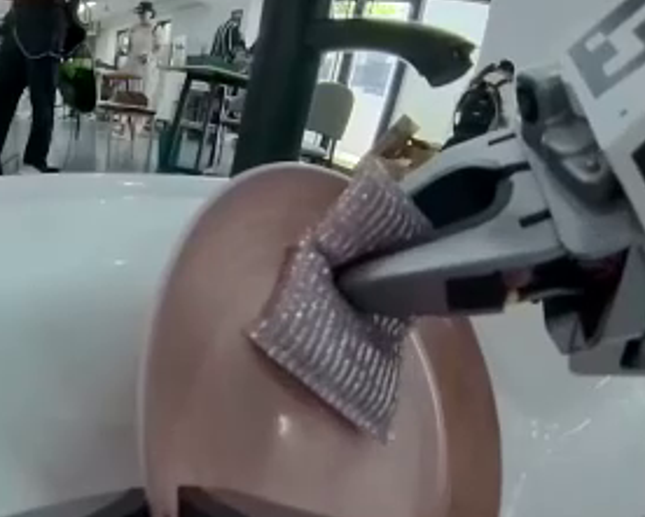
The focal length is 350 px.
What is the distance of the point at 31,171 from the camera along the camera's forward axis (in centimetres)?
146.4

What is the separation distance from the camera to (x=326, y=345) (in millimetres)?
169

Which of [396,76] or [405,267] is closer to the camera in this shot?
[405,267]

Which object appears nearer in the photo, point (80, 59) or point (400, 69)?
point (80, 59)

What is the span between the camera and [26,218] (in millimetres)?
129

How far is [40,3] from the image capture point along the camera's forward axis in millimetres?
1150

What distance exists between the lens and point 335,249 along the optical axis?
0.175 metres

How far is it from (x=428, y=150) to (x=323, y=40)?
3.742 metres

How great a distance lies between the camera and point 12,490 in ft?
0.190

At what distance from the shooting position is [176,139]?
2.464m

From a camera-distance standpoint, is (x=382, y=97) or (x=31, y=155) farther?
(x=382, y=97)

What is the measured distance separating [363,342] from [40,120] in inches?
80.25

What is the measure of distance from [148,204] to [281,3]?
0.444ft

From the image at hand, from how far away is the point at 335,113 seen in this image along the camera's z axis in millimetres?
1903

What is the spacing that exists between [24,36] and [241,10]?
4.824 m

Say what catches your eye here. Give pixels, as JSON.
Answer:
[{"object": "silvery mesh scrubber", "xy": [337, 335]}, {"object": "pink plate", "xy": [241, 401]}]

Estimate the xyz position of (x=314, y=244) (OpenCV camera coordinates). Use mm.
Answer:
(-4, -7, 176)

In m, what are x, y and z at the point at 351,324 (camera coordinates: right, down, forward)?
(0.015, 0.032, 0.181)
